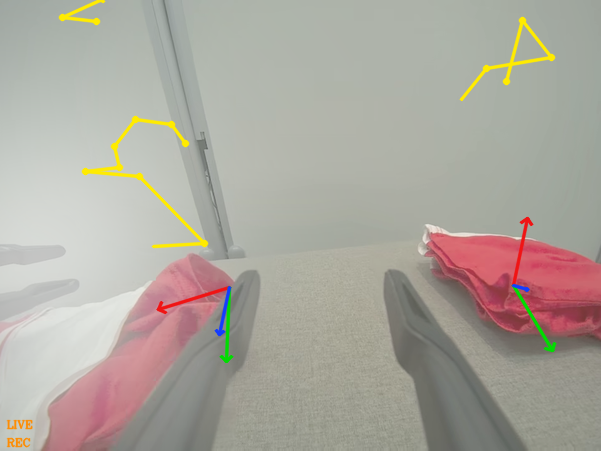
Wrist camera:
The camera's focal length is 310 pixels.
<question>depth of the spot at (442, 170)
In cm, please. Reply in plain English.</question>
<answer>68.2 cm or so.</answer>
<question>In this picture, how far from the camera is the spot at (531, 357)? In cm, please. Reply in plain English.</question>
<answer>It's 20.8 cm away.</answer>
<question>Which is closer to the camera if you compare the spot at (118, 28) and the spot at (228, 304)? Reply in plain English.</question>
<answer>The closer one is the spot at (228, 304).</answer>
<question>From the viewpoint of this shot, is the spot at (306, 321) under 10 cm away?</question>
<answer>No</answer>
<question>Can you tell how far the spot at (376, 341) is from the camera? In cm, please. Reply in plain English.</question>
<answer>23.7 cm, roughly.</answer>
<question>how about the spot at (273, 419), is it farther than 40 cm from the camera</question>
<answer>No</answer>
